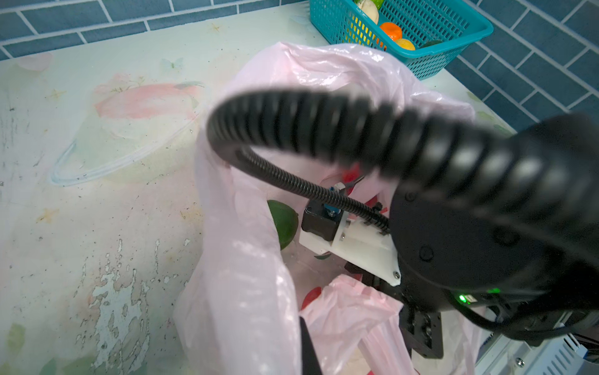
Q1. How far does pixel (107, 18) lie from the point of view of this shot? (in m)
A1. Maybe 0.427m.

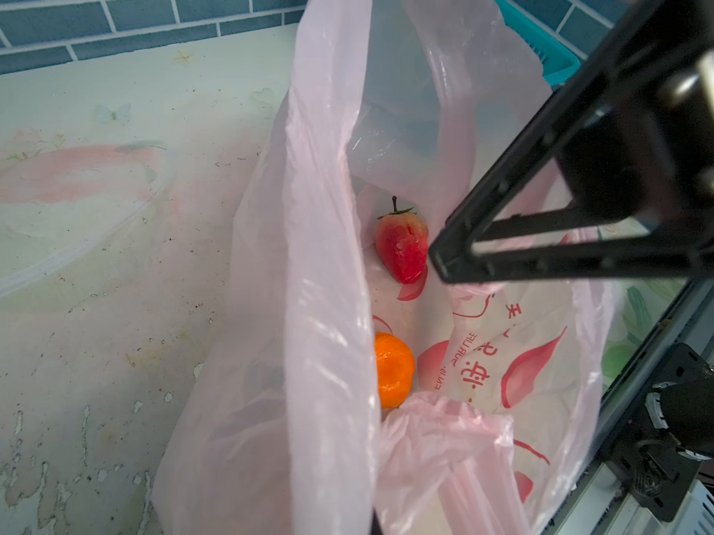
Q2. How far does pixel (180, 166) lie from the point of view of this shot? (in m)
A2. Maybe 0.364m.

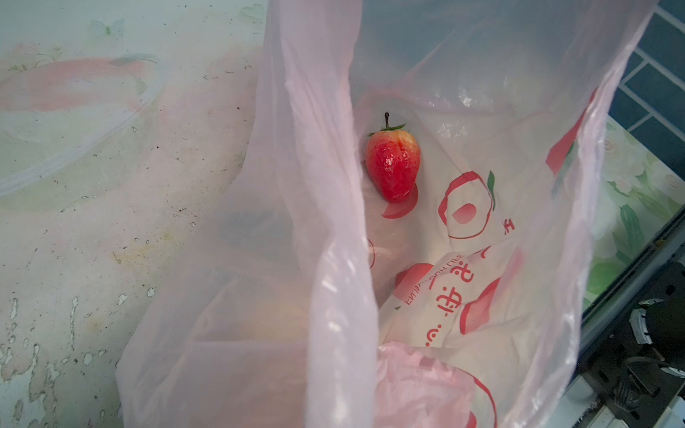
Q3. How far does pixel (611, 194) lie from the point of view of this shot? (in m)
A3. Maybe 0.401m.

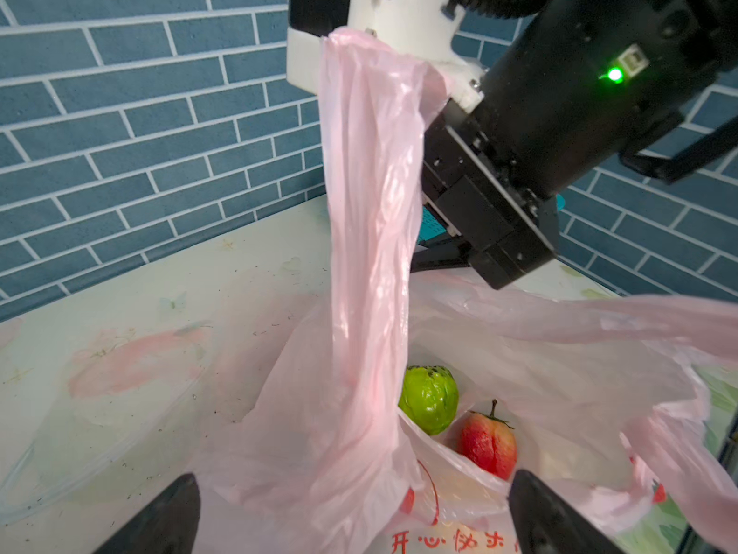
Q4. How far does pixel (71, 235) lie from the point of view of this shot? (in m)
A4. Maybe 0.461m.

